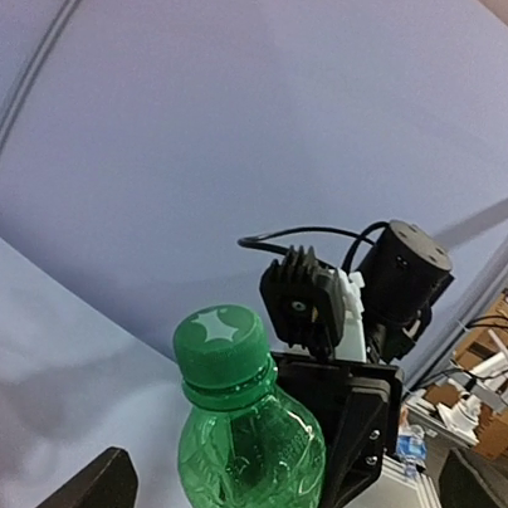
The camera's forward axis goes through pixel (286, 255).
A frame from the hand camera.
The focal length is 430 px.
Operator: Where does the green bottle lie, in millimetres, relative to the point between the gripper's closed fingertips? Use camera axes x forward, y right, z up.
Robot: (38, -12, -14)
